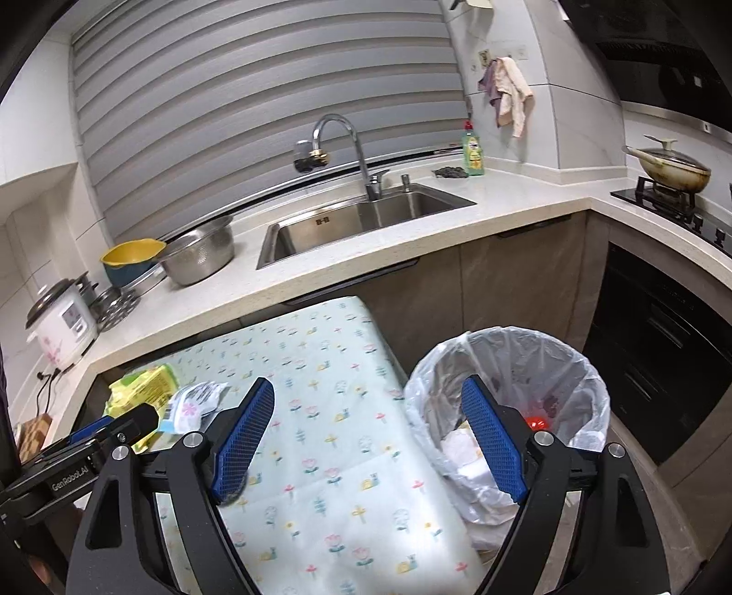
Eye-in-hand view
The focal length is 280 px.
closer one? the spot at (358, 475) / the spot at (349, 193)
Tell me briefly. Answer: Going with the spot at (358, 475).
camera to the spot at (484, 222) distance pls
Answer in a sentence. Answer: I'd estimate 22.7 inches.
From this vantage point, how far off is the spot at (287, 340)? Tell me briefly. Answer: About 19.1 inches.
